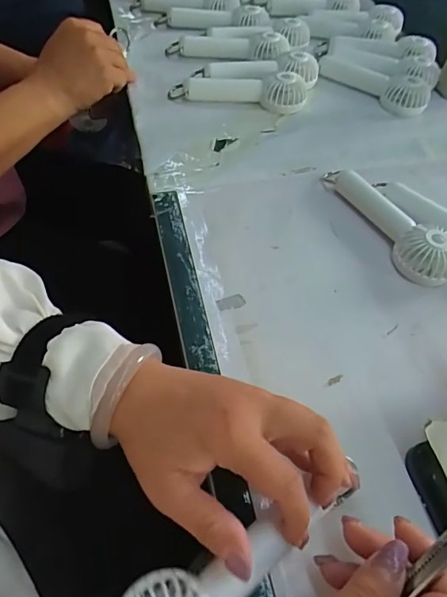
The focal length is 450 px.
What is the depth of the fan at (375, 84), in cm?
58.1
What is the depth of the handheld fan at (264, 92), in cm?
54.6
